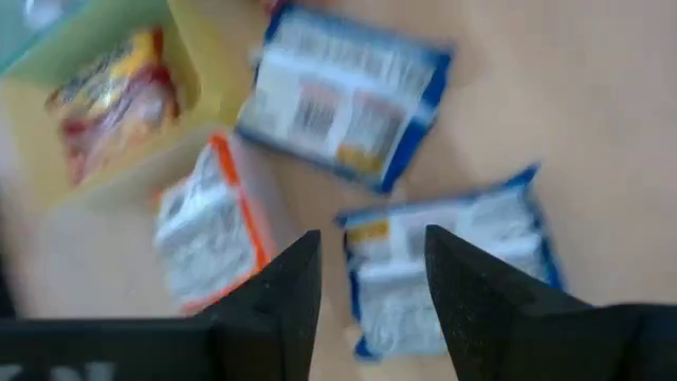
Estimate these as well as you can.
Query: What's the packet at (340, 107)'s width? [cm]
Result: 13.7 cm
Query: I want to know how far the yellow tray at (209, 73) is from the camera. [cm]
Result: 25.3 cm
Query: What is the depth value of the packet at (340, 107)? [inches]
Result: 9.4 in
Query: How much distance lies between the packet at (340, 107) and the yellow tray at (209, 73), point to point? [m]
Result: 0.102 m
